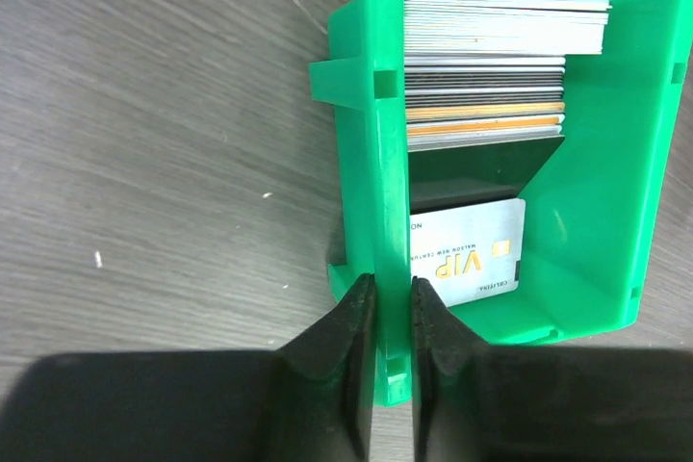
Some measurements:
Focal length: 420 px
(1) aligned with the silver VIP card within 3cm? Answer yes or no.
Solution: no
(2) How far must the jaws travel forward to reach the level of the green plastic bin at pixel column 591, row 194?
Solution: roughly 4.7cm
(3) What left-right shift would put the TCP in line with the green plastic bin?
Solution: right by 8.8cm
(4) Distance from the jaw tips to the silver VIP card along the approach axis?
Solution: roughly 4.9cm
